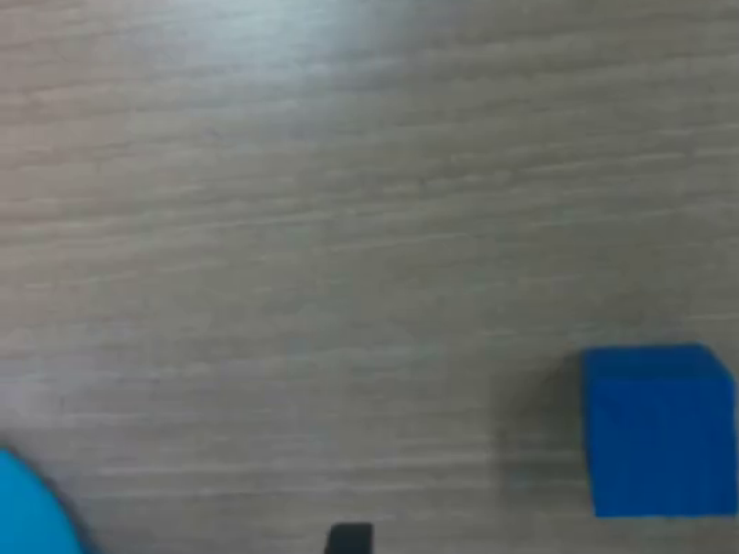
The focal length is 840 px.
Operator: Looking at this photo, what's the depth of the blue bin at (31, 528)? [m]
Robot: around 0.181 m
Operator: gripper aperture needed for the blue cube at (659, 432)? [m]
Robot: around 0.026 m
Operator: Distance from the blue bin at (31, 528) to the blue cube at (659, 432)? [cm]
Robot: around 13.3 cm
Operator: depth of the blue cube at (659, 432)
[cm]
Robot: around 15.0 cm
